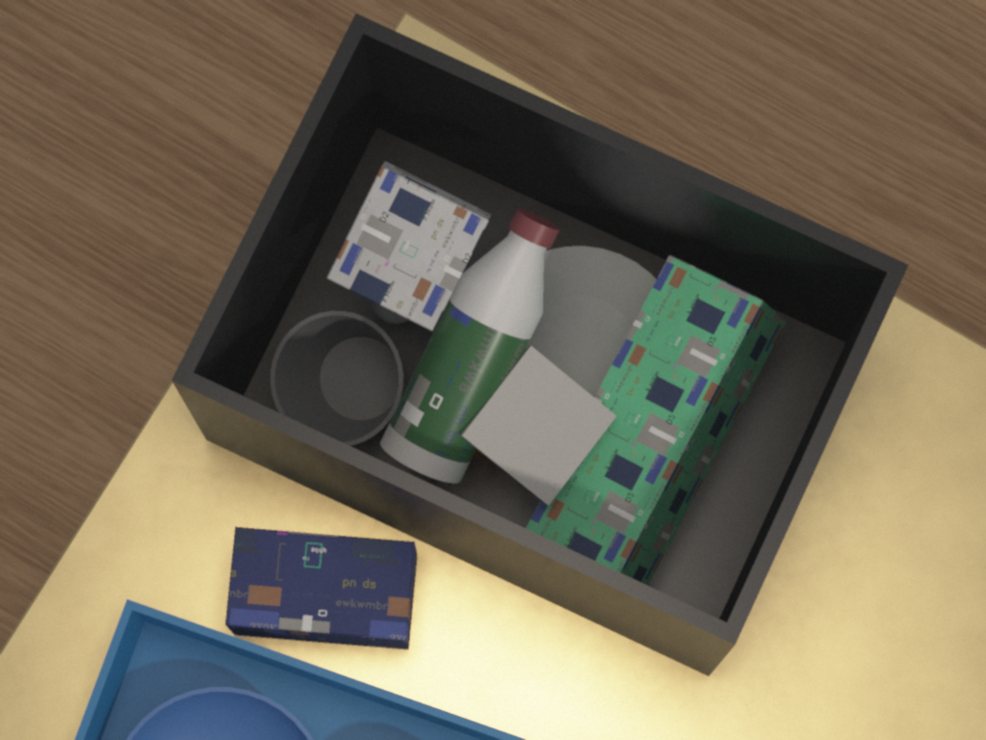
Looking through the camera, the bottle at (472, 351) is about 6.0 ft away.
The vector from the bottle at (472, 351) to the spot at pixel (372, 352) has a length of 0.6 ft.
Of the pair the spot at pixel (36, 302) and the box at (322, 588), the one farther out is the spot at pixel (36, 302).
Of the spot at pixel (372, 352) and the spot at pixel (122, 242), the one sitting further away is the spot at pixel (122, 242).
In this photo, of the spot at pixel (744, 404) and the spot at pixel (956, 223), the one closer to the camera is the spot at pixel (744, 404).
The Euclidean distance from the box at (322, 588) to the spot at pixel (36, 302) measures 3.0 ft.
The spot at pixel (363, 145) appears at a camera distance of 6.6 ft.
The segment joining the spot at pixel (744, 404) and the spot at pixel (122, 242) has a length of 3.1 ft.
